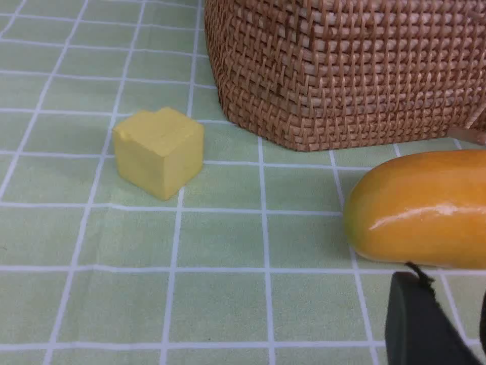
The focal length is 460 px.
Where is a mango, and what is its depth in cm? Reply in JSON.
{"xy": [454, 208], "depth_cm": 21.1}
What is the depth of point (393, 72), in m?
0.272
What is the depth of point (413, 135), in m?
0.315
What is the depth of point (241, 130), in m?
0.308
